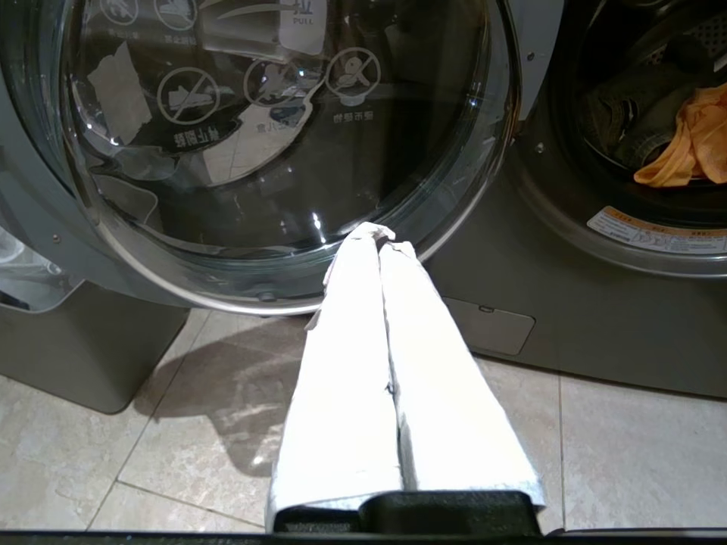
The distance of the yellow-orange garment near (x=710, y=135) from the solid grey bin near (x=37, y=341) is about 0.966 meters.
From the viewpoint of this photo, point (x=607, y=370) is 0.893 meters away.
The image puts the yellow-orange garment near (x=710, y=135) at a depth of 0.706 meters.
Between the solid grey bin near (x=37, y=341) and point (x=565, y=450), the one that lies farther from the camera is point (x=565, y=450).
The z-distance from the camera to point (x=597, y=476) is 0.807 meters.
